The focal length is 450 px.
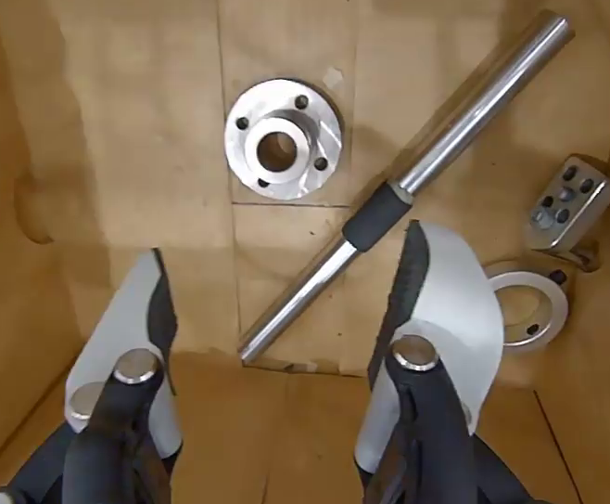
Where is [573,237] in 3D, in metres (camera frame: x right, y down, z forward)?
(0.116, -0.006, 0.196)

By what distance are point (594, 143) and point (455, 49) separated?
0.075m

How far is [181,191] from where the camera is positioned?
0.236 metres

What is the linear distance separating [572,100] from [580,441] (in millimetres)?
156

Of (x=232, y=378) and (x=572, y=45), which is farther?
(x=232, y=378)

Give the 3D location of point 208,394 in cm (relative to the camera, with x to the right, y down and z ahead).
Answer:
(-6.1, 8.4, 25.9)

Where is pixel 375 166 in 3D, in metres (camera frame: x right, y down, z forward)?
(0.031, -0.040, 0.216)

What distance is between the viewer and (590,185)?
187 millimetres

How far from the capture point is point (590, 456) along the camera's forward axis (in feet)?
0.653

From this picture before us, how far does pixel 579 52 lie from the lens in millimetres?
181

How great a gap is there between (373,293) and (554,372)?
0.107 meters

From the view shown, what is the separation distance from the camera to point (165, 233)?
24.8 centimetres

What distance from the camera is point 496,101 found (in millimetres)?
184

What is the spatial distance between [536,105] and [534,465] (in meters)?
0.171

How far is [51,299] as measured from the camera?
0.260 metres

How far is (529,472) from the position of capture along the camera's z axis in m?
0.215

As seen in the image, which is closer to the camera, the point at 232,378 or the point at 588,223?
the point at 588,223

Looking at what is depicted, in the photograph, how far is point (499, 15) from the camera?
18.0cm

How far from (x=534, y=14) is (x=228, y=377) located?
242 mm

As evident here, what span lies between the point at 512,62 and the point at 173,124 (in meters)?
0.156
